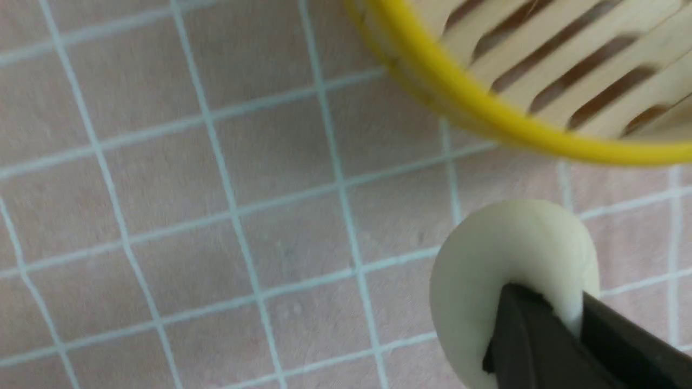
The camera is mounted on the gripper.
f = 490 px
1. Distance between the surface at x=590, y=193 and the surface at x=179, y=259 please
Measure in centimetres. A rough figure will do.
Approximately 18cm.
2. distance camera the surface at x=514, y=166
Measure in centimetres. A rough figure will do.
Approximately 21cm.
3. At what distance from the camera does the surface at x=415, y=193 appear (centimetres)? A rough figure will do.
Approximately 21cm.
